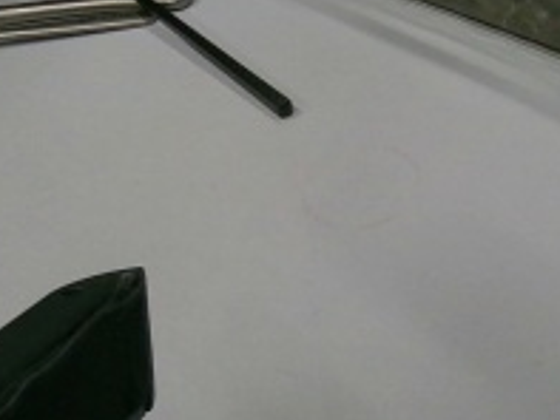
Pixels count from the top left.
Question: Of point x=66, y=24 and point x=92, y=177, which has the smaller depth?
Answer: point x=92, y=177

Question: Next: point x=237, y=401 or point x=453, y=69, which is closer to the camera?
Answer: point x=237, y=401

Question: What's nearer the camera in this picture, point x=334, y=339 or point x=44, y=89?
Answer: point x=334, y=339

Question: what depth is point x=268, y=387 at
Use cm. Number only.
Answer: 15.9

